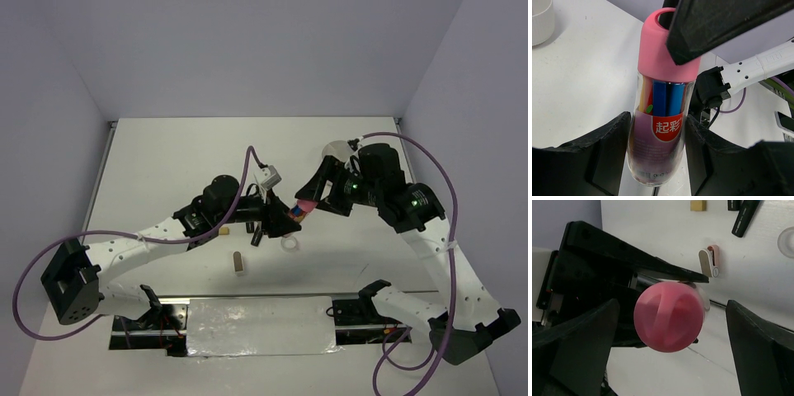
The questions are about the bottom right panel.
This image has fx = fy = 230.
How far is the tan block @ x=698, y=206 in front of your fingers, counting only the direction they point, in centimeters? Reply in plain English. The tan block @ x=698, y=206 lies ahead of the gripper tips, along the gripper axis, by 32.7 centimeters.
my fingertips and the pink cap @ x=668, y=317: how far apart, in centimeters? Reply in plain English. From the fingertips, the distance to the pink cap @ x=668, y=317 comes to 2.0 centimeters.
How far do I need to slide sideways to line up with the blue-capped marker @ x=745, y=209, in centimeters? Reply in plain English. The side offset from the fingertips to the blue-capped marker @ x=745, y=209 works out to 11.7 centimeters to the right.
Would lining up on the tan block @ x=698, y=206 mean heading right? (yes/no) Yes.
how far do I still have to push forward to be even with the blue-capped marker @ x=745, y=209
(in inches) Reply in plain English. The blue-capped marker @ x=745, y=209 lies ahead of the gripper tips, along the gripper axis, by 10.0 inches.
